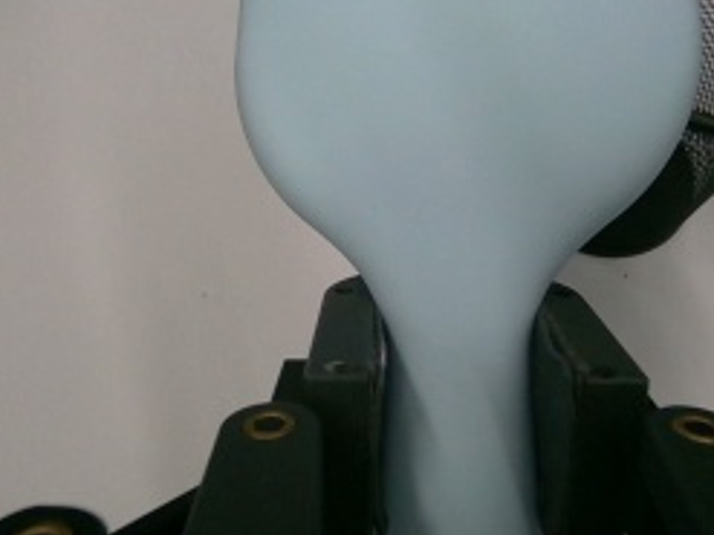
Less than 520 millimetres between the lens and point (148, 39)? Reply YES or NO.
YES.
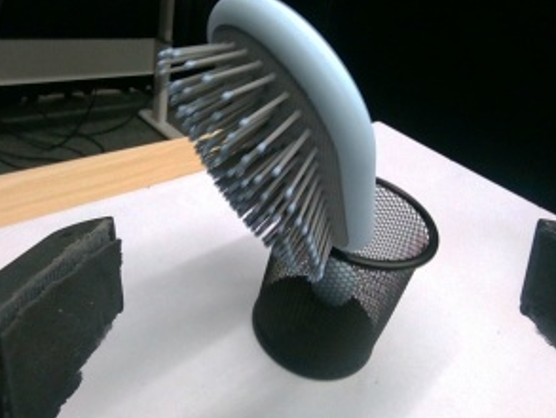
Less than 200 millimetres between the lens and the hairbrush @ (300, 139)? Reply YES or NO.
YES.
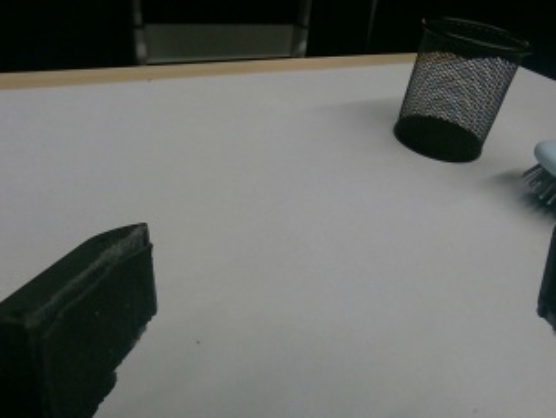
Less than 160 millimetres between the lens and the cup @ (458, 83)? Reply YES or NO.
NO.
